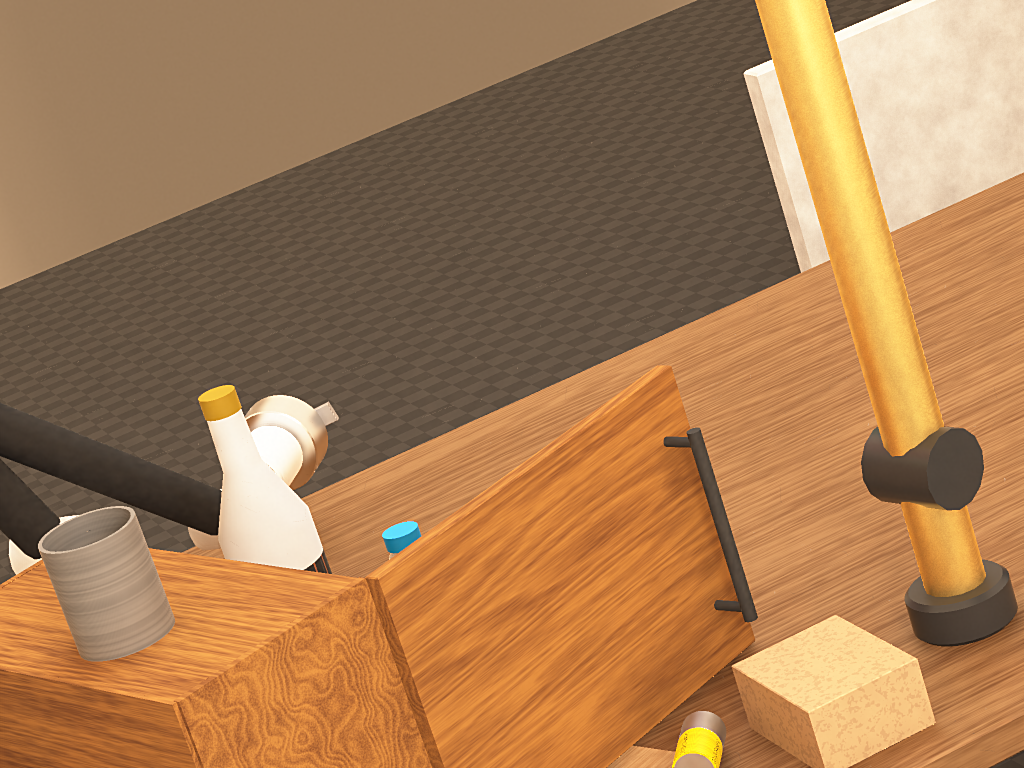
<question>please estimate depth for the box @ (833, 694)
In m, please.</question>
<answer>About 2.14 m</answer>
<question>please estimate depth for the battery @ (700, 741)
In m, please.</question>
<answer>About 2.18 m</answer>
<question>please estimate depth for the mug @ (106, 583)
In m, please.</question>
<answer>About 2.07 m</answer>
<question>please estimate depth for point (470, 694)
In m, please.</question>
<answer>About 2.15 m</answer>
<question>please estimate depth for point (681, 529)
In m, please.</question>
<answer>About 2.31 m</answer>
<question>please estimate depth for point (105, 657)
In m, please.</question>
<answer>About 2.09 m</answer>
